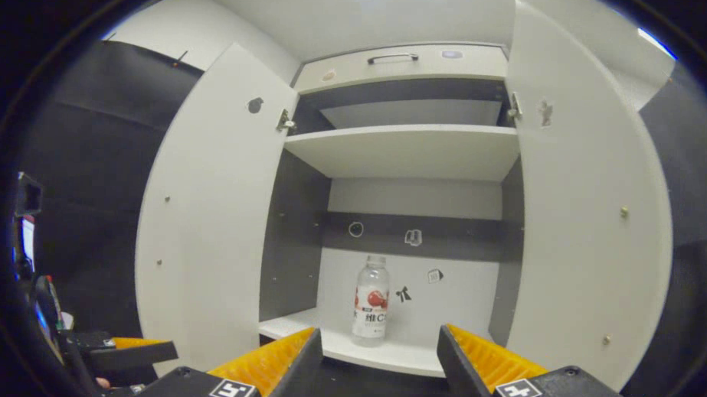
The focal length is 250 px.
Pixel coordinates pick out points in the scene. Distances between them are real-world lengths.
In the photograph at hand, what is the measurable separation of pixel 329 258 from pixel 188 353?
501 mm

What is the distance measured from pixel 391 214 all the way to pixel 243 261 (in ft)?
1.358

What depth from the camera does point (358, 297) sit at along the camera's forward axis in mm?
416

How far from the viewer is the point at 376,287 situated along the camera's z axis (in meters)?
0.413

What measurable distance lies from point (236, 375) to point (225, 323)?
0.368 meters

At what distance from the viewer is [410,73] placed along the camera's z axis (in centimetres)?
45.9

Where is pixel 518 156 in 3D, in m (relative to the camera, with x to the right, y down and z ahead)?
(0.310, -0.105, 0.388)

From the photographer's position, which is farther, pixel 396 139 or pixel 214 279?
pixel 396 139

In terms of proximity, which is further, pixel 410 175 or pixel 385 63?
pixel 410 175

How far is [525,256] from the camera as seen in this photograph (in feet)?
0.912

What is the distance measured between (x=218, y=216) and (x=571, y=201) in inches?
18.85

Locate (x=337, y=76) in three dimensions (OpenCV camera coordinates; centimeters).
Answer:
(-4.5, -33.8, 53.0)

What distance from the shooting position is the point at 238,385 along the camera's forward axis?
0.192 ft

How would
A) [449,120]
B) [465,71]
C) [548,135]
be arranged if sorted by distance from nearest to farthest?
[548,135] → [465,71] → [449,120]

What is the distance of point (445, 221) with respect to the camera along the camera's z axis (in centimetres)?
61.1

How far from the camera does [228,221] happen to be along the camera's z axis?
0.390 meters

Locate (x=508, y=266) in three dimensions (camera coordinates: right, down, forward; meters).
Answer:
(0.314, 0.147, 0.408)

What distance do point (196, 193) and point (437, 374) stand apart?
0.510m

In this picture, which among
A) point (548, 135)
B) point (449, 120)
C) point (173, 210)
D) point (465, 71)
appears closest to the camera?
point (548, 135)

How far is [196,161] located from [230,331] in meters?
0.344

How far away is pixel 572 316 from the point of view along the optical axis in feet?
0.394

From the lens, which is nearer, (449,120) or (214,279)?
(214,279)

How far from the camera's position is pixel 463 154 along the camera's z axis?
0.471 meters
